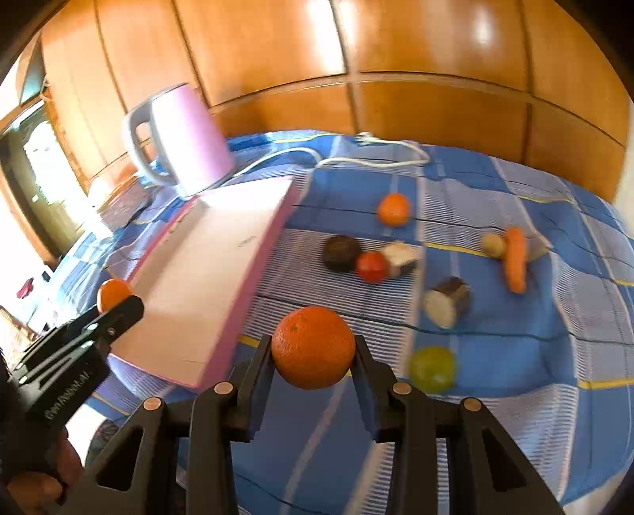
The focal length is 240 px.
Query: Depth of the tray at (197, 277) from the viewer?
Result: Roughly 10.4 inches.
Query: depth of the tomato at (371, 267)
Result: Roughly 8.0 inches.
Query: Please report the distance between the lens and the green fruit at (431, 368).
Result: Roughly 5.1 inches.
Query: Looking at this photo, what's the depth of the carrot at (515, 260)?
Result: Roughly 7.0 inches.
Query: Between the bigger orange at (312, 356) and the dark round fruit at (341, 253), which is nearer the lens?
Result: The bigger orange.
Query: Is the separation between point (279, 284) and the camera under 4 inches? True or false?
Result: False.
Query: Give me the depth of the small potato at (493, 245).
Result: Roughly 7.8 inches.
